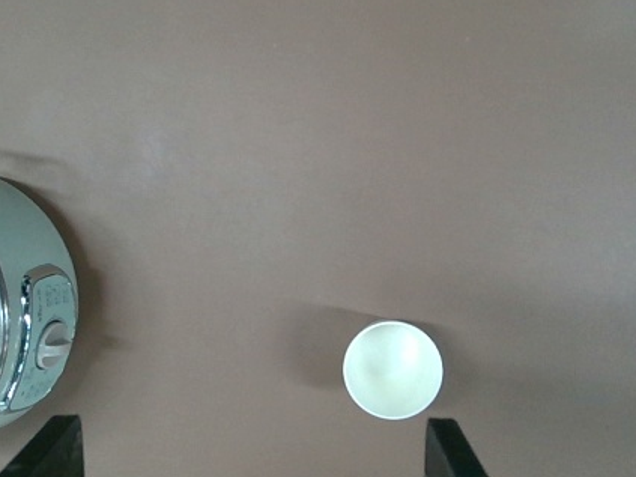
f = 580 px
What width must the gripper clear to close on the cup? approximately 7.7 centimetres
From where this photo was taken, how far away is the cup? approximately 47.6 centimetres
